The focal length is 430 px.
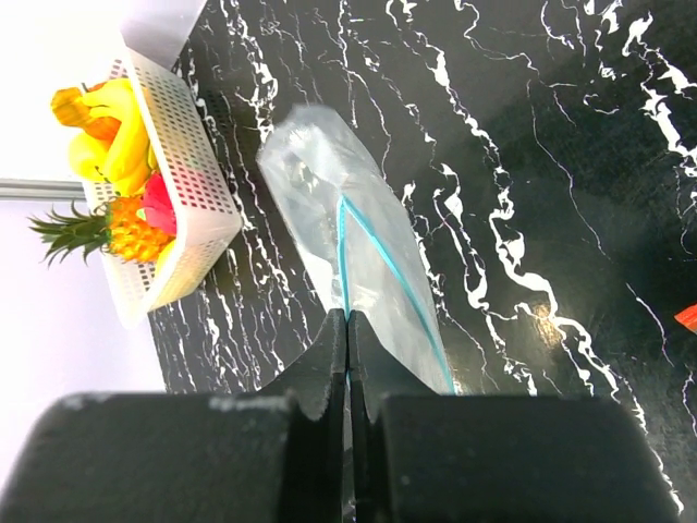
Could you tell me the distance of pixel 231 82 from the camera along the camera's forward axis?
0.559 m

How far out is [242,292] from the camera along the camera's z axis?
579 millimetres

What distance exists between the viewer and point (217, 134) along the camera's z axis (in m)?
0.593

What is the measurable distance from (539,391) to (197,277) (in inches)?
18.66

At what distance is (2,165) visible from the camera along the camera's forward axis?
746 mm

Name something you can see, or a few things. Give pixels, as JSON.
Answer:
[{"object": "blue-strip bag", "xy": [310, 180]}, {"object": "blue strip", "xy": [390, 262]}]

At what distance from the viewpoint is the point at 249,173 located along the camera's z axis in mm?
545

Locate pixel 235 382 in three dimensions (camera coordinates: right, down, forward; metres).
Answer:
(-0.168, 0.167, 0.610)

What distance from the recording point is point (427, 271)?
370 mm

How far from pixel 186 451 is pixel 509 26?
0.355 m

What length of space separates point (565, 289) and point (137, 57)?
58.2 centimetres

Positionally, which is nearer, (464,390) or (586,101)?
(586,101)

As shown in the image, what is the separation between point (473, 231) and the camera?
0.338 meters

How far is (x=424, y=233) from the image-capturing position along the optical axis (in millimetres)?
370

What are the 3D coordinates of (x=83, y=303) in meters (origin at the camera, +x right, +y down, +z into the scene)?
(-0.507, 0.070, 0.795)

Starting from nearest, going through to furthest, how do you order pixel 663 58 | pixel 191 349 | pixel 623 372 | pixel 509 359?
pixel 663 58
pixel 623 372
pixel 509 359
pixel 191 349

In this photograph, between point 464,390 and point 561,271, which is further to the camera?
point 464,390

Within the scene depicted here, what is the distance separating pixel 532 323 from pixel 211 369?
0.507m
